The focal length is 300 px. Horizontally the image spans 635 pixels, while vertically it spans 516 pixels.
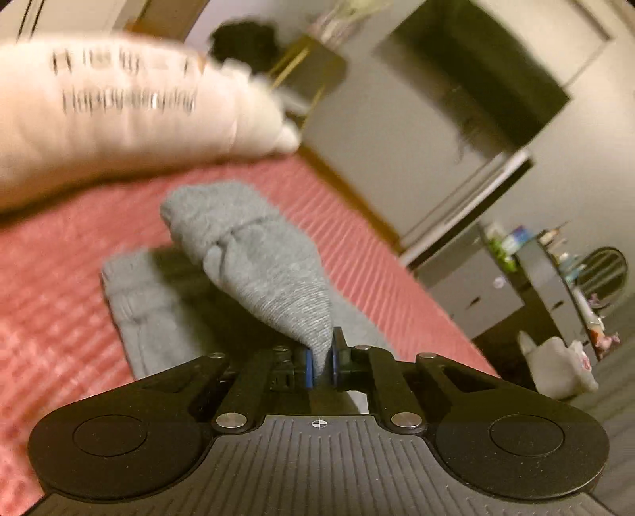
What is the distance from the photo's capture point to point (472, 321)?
1498 mm

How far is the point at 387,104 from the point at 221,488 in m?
1.962

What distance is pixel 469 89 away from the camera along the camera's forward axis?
1.364 meters

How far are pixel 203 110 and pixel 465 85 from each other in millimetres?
1724

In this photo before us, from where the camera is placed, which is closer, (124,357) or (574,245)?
(124,357)

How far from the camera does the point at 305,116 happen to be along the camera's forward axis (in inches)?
68.94

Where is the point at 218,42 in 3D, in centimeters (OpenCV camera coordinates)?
(-67.1, -145.8, 145.8)

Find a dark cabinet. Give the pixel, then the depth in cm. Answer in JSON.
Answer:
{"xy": [476, 294], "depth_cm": 143.9}

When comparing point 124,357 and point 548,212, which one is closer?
point 124,357

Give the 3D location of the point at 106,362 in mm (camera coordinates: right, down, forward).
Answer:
(-139, 63, 147)

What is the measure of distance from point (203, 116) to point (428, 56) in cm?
173.9

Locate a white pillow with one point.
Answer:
(119, 111)

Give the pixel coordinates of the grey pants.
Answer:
(254, 254)

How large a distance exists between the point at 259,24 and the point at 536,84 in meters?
1.812

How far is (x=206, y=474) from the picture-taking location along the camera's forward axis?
43 mm

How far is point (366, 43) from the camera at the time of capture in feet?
4.974

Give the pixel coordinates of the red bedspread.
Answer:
(60, 278)

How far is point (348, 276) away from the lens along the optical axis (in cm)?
38.2

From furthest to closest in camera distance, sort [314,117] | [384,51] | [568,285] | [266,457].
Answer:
[314,117] > [384,51] > [568,285] > [266,457]

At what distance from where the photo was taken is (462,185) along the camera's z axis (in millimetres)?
1634

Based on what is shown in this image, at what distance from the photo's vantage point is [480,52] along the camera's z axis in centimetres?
123.0
